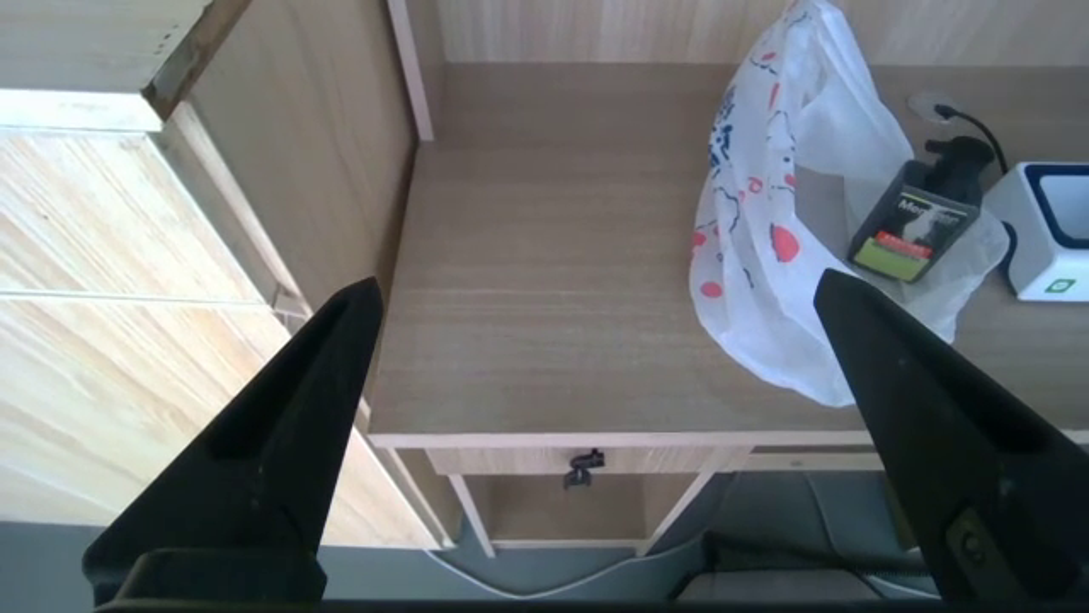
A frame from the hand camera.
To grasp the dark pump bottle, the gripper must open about 6.4 cm.
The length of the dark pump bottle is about 12.8 cm.
